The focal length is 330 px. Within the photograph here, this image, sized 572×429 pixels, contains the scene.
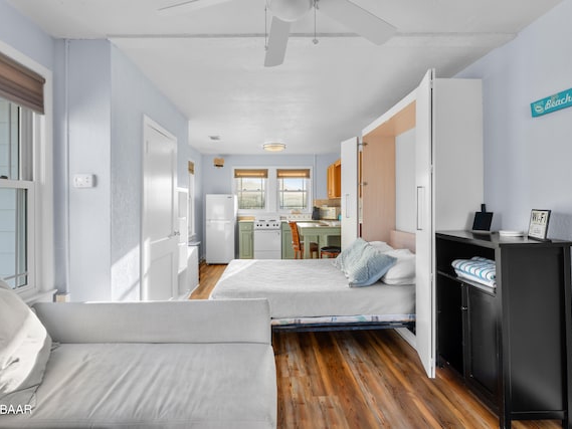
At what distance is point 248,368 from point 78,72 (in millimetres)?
2358

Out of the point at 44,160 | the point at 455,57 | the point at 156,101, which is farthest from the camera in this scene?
the point at 156,101

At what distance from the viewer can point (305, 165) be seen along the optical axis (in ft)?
24.8

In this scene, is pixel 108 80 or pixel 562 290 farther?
pixel 108 80

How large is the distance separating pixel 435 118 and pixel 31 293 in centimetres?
311

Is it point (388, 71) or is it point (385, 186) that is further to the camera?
point (385, 186)

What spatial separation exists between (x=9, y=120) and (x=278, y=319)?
2350mm

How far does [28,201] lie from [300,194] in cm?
589

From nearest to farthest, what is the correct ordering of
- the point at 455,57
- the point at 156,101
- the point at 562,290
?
1. the point at 562,290
2. the point at 455,57
3. the point at 156,101

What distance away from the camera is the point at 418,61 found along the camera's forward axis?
9.19ft

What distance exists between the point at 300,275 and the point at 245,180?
4.62 m

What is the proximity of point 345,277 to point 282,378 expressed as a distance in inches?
47.4

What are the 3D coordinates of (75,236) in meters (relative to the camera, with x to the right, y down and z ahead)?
(-1.55, 0.16, 2.34)

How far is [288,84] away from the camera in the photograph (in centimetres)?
327

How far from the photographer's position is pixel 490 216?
7.86ft

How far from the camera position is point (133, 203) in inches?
107

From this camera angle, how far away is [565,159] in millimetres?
1979

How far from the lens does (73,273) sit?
2.35 meters

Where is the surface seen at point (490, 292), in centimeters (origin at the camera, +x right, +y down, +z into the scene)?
(119, 46, 196)

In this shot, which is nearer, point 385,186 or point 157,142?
point 157,142

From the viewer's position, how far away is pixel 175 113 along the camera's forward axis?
3.88 meters

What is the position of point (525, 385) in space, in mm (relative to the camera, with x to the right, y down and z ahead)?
(1317, 943, 1865)

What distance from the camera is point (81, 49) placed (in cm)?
234
